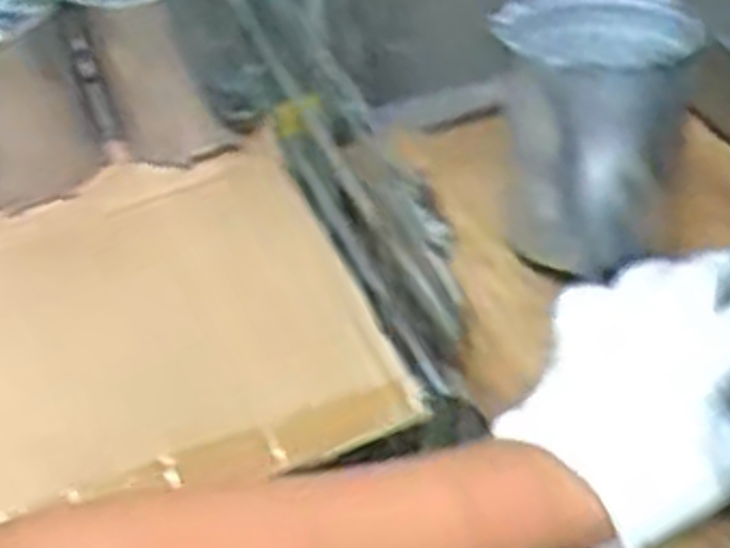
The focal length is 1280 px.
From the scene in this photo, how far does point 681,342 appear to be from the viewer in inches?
21.00

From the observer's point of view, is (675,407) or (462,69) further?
(462,69)

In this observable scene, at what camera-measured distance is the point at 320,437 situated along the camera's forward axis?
60.3 centimetres

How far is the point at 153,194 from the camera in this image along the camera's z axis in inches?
29.32

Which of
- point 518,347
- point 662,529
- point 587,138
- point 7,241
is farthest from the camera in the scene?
point 7,241

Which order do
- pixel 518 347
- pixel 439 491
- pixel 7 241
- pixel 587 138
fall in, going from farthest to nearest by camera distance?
1. pixel 7 241
2. pixel 518 347
3. pixel 587 138
4. pixel 439 491

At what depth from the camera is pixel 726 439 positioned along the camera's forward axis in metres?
0.51

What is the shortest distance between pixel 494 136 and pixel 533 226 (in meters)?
0.13

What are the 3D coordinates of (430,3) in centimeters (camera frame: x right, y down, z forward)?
(3.8, -15.9, 74.2)

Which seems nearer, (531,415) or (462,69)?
(531,415)

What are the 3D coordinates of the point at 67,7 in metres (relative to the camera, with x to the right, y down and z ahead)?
(-0.163, -0.146, 0.697)

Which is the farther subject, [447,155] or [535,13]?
[447,155]

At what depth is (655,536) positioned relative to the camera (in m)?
0.51

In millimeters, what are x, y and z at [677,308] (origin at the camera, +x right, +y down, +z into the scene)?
(133, 15, 542)

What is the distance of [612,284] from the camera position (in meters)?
0.57

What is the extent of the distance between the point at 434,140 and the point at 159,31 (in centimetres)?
17.2

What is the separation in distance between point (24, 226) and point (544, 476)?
370mm

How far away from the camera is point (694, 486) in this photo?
509 mm

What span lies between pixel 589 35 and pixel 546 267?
0.388 ft

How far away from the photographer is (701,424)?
515mm

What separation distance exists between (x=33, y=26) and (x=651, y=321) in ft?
1.22

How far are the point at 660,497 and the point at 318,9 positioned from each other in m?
0.34

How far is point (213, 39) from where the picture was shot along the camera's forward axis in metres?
0.74
